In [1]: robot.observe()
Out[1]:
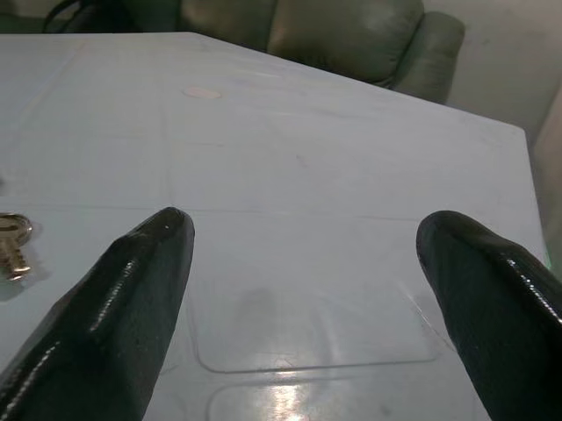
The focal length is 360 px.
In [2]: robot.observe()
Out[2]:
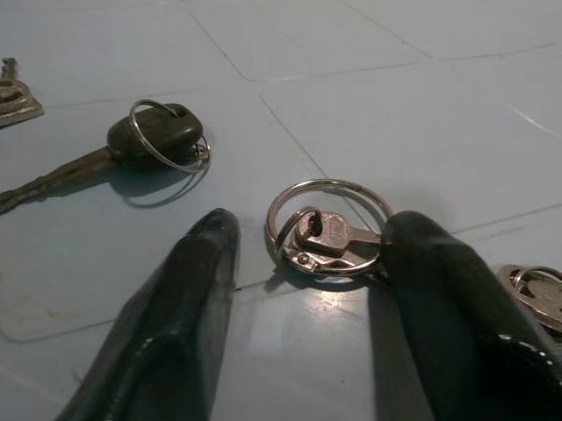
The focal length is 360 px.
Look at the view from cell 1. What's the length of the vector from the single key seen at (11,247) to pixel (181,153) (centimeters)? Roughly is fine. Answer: 14 centimeters.
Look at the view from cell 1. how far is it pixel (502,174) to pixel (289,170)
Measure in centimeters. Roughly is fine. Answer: 25 centimeters.
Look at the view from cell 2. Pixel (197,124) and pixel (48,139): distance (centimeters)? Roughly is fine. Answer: 6 centimeters.
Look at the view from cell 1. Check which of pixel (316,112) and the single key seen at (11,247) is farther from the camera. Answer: Pixel (316,112).
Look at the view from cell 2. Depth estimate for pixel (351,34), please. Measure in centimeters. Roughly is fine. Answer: 23 centimeters.
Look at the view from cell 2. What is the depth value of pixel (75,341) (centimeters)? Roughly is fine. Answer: 9 centimeters.
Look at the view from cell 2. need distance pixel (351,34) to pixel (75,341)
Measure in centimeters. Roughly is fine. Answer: 23 centimeters.
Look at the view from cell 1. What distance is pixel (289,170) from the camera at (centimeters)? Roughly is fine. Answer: 29 centimeters.
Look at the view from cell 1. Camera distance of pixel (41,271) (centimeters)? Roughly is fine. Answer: 16 centimeters.
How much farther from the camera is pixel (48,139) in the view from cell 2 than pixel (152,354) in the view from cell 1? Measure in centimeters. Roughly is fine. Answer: 6 centimeters.
